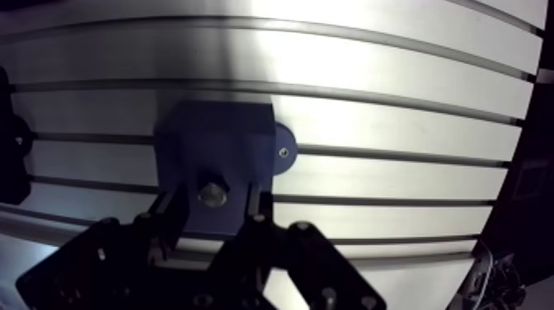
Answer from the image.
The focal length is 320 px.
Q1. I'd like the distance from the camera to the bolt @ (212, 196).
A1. ~190 mm

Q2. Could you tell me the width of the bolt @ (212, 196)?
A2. ~17 mm

